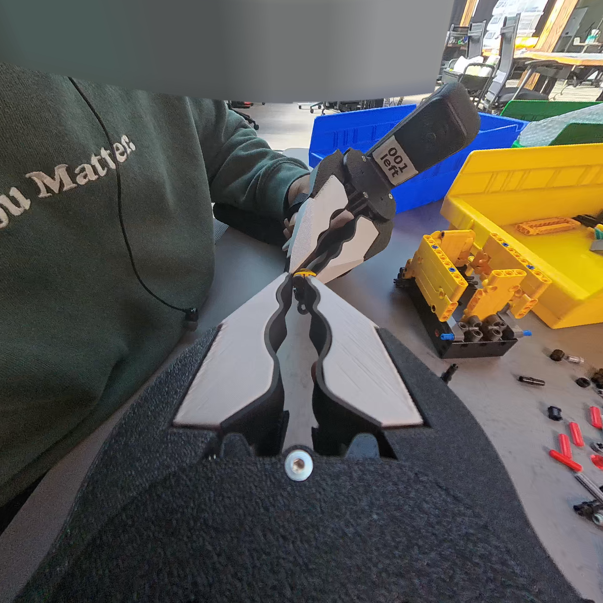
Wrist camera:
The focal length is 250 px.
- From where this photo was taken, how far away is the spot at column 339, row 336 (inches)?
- 3.6 inches
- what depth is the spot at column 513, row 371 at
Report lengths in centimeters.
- 21.7 centimeters
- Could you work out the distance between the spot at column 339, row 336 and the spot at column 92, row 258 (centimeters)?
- 19.2 centimeters
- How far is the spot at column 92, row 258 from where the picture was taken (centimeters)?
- 18.2 centimeters
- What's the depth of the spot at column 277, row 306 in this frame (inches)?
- 4.2 inches
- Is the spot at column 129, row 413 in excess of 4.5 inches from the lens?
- No
